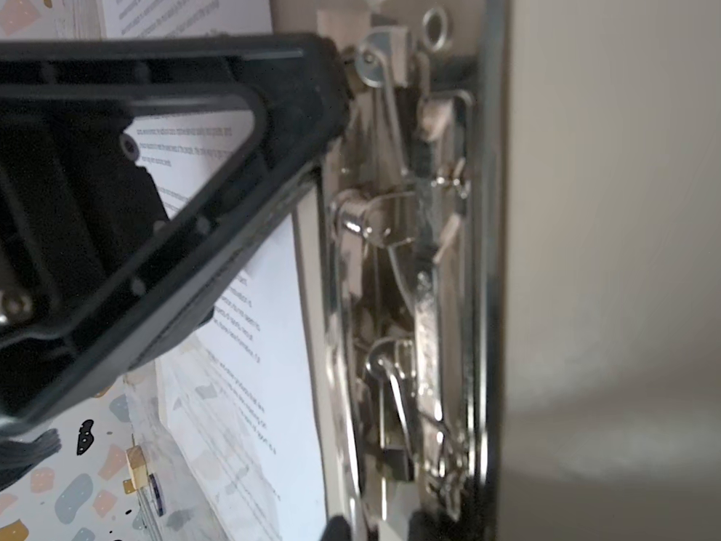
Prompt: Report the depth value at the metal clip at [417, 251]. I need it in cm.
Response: Depth: 7.9 centimeters.

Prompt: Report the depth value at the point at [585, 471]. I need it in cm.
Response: Depth: 6.7 centimeters.

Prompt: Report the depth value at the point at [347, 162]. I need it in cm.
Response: Depth: 8.4 centimeters.

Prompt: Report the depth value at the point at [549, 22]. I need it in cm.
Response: Depth: 5.5 centimeters.

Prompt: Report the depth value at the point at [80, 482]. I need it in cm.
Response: Depth: 64.1 centimeters.

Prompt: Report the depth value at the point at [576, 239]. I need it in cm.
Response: Depth: 6.0 centimeters.

